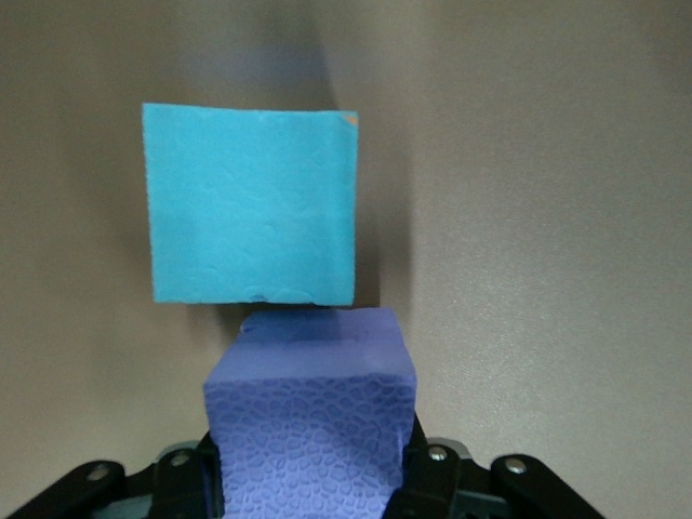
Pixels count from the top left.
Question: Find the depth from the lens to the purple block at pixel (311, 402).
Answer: 11.6 cm.

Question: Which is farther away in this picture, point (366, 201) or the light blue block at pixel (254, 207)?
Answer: My answer is point (366, 201).

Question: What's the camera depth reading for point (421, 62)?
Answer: About 16.9 cm from the camera.

